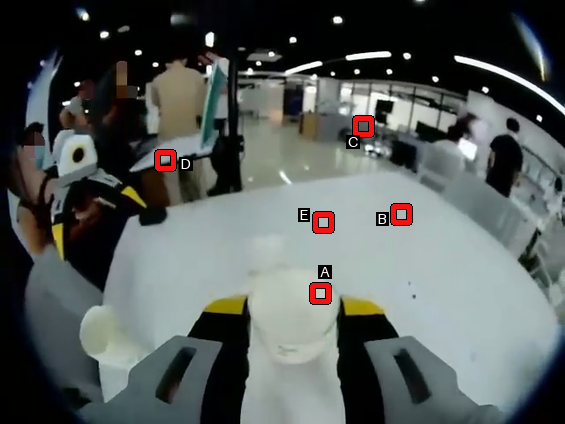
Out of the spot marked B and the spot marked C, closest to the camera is the spot marked B.
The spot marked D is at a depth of 42.1 cm.
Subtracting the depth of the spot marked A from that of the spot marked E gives 37.1 cm.
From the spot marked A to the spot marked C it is 560.7 cm.
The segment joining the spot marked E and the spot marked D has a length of 47.0 cm.
